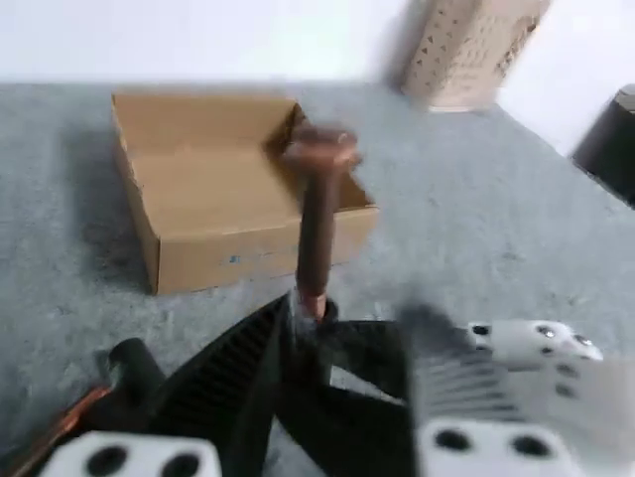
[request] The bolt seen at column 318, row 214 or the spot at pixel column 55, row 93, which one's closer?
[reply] the bolt seen at column 318, row 214
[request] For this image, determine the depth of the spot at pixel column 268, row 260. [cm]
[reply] ~29.8 centimetres
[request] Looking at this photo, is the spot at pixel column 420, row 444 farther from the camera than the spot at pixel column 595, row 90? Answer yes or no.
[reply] no
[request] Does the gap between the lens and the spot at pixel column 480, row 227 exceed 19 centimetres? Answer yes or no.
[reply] yes
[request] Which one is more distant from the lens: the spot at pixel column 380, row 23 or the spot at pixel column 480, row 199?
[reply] the spot at pixel column 380, row 23
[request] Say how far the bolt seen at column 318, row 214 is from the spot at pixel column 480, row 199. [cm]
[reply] ~40.5 centimetres
